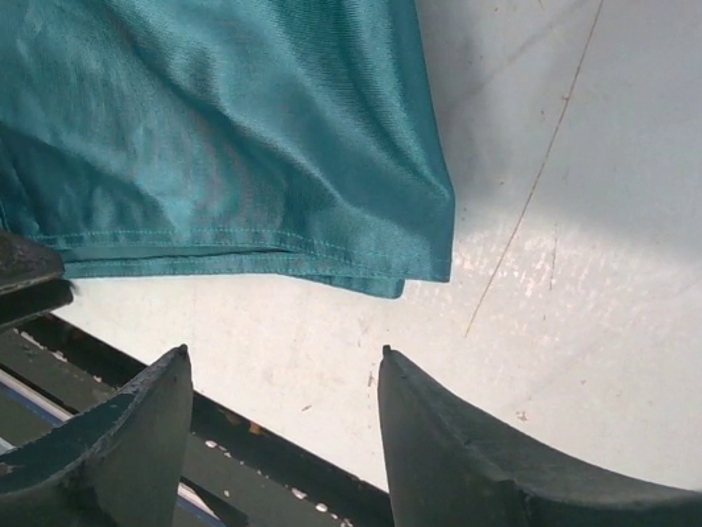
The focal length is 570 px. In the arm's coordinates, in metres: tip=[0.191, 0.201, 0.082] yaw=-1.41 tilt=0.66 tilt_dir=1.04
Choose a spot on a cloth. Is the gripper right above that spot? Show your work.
Cloth: pixel (193, 111)
Spot straight below the gripper: (368, 277)
Offset right in the picture ≈ -0.081 m
Offset up in the picture ≈ 0.045 m
Picture right, in the arm's axes = (cos(yaw), sin(yaw)) = (cos(-1.41), sin(-1.41)) = (0.160, -0.987)
Picture up, in the arm's axes = (-sin(yaw), cos(yaw)) = (0.987, 0.160)
Move = offset right × picture right + offset up × picture up = -0.081 × (0.160, -0.987) + 0.045 × (0.987, 0.160) = (0.031, 0.087) m
Target = tip + move = (0.191, 0.201) + (0.031, 0.087) = (0.222, 0.288) m
Length of the move = √(0.031² + 0.087²) = 0.092 m
Lined up (within 0.02 m)? 0.092 ≥ 0.02, so no
